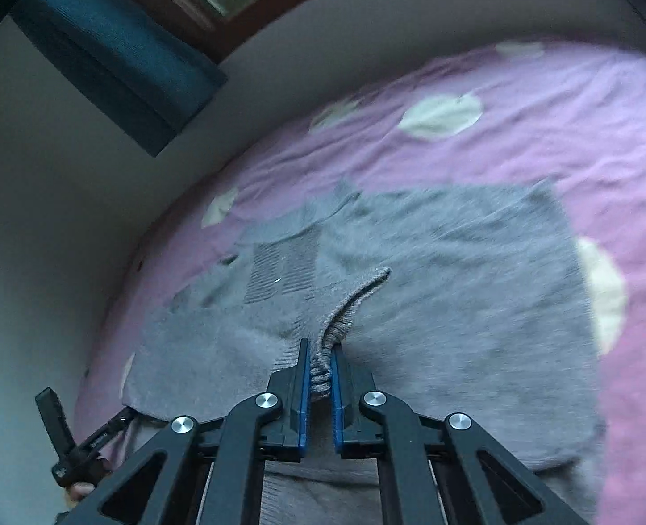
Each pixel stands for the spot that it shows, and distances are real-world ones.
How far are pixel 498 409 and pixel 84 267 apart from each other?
3.832 ft

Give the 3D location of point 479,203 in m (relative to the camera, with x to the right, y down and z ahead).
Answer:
(0.124, -0.048, 0.192)

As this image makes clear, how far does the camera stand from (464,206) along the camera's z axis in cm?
19.9

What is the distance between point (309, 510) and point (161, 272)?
0.527 metres

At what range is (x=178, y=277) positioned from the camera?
43.9 cm

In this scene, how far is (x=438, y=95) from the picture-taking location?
320 mm

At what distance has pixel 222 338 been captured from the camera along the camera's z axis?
26.5 cm

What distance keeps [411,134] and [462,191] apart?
0.437ft

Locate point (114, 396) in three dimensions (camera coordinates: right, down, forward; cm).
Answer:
(-39.7, 24.7, 36.9)

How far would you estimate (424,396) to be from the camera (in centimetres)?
13.3

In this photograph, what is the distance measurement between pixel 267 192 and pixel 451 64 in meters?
0.395

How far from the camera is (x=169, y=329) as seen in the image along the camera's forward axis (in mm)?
344

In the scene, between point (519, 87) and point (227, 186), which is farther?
point (227, 186)

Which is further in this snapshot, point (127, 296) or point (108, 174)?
point (108, 174)

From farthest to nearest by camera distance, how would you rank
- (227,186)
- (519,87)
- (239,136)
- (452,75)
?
(239,136) → (227,186) → (452,75) → (519,87)

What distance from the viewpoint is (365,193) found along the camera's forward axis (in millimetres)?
279

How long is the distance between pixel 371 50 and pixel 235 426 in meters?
0.632

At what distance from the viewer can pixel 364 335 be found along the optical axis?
0.598 ft

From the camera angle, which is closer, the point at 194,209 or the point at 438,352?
the point at 438,352

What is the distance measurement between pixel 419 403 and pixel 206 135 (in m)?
0.749

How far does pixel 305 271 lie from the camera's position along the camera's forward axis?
26.1 centimetres

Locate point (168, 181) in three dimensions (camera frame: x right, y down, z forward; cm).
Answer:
(-48.7, -26.5, 75.6)

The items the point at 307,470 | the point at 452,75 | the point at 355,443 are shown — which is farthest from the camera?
the point at 452,75
